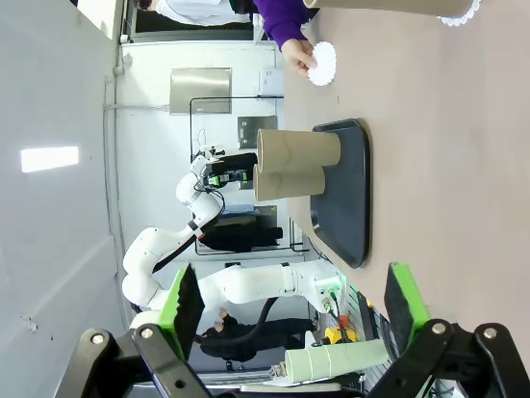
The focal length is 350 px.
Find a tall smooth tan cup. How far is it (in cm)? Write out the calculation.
Pixel: (285, 151)
Opposite edges: (258, 150), (340, 150)
Span in pixels = 340 − 258 = 82 px
True span ≈ 16.0 cm
Depth = focal length × true span / span in pixels = 350 × 16.0 / 82 = 68.3 cm
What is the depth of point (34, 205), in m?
2.226
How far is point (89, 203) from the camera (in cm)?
332.1
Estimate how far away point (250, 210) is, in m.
4.294
